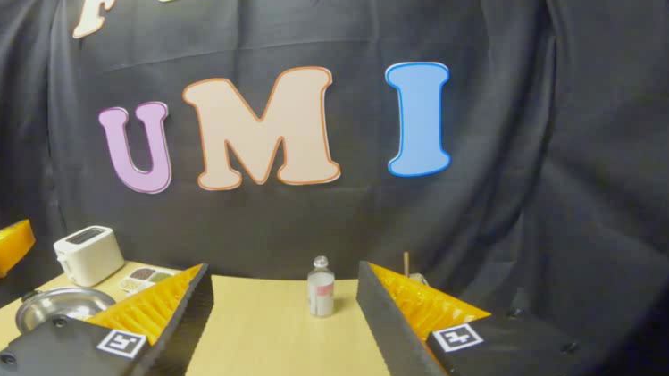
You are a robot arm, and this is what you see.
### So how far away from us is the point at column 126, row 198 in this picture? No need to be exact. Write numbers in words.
Twenty-eight inches.

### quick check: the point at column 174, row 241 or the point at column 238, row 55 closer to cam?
The point at column 238, row 55.

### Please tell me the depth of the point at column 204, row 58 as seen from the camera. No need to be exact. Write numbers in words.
Twenty-three inches.

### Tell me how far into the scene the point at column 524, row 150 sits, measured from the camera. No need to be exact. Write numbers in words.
Twenty-eight inches.

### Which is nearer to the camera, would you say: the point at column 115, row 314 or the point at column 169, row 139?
The point at column 115, row 314.

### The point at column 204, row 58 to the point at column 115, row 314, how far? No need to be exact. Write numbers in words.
Twenty-eight inches.

